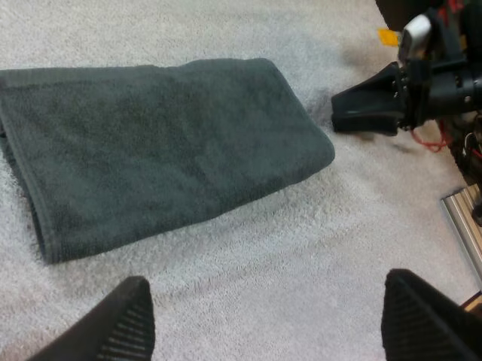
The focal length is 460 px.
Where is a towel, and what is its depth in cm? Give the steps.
Pixel: (151, 150)
Edges: (145, 66), (194, 222)
Span in the image = √((194 - 145)² + (222 - 66)²) = 164 px
Physical span ≈ 14.9 cm
Depth = focal length · physical span / span in the image = 460 · 14.9 / 164 = 41.8 cm
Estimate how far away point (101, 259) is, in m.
0.328
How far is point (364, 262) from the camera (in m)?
0.473
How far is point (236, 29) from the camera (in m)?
0.493
